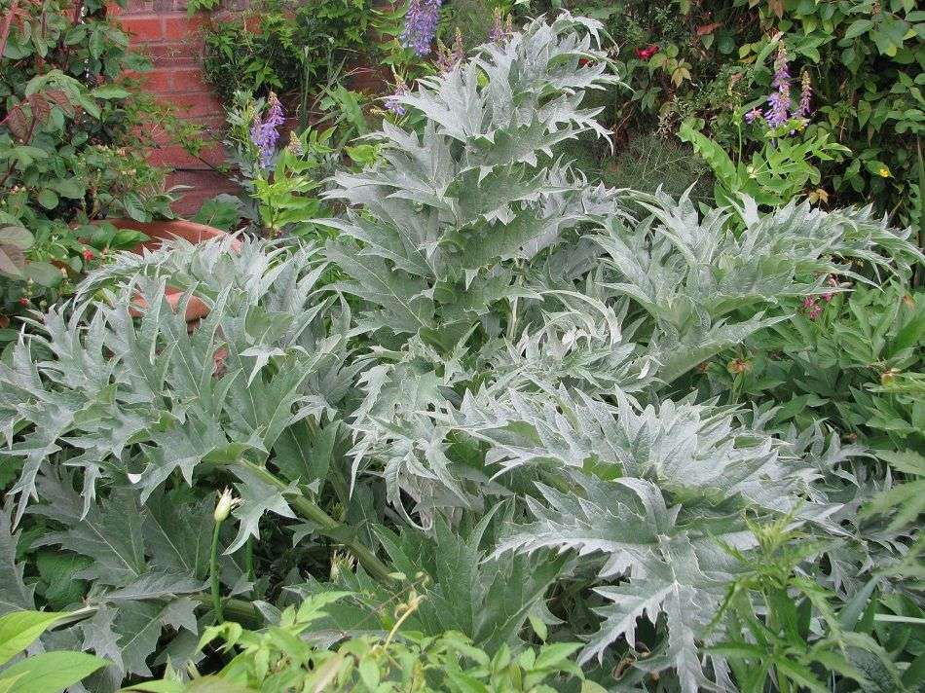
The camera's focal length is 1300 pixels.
What's the overall length of the lavender-colored flower at (x=780, y=92)? Round it.
I'd put the lavender-colored flower at (x=780, y=92) at 0.2 m.
Distance from camera: which is greater, the lavender-colored flower at (x=780, y=92) or the thick plant stem at (x=323, y=522)?
My answer is the lavender-colored flower.
The terracotta pot at (x=167, y=234) and the lavender-colored flower at (x=780, y=92): distance? Round it.
Close to 1.6 m.
